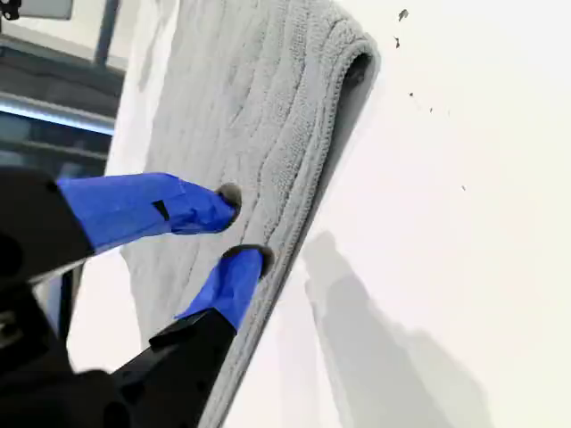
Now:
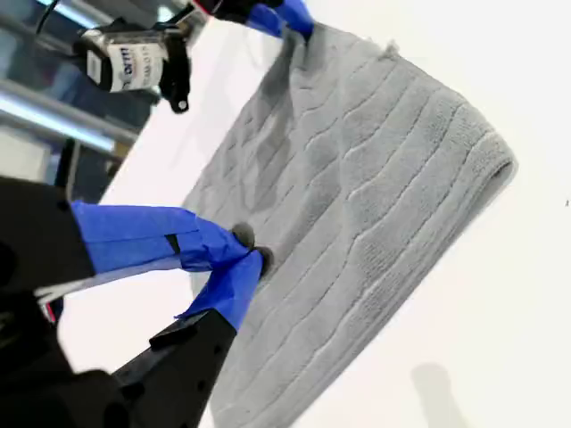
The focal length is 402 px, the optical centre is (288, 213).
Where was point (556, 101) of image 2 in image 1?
out of view
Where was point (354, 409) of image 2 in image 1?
[273, 393]
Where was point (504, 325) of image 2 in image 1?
[374, 214]
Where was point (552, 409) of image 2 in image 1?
[446, 291]
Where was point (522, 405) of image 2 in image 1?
[414, 302]
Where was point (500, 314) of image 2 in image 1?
[368, 203]
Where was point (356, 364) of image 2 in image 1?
[265, 337]
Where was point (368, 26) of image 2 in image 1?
out of view
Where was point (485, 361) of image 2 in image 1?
[368, 267]
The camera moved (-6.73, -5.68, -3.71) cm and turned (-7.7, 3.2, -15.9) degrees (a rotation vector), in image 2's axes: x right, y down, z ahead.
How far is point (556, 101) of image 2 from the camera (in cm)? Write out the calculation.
Same point in image 1: out of view, so can't triangulate
Estimated depth ≈ 17.5 cm
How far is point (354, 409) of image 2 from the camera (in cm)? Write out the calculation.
Same point in image 1: (273, 393)
Lens distortion: small
With the camera's turn undone = (273, 393) rotated by (7.7, -3.2, 15.9) degrees = (212, 320)
Parallax in x = 212 - 354 = -142 px
Pixels from centre = 212 - 288 = -76 px
Depth = (focal length · move right - pixels from centre · move ahead) / parallax = (402 · (-6.73) - (-76) · (-3.71)) / (-142) = (-2705.46 - 281.96) / (-142) = -2987.42 / (-142) = 21.0 cm
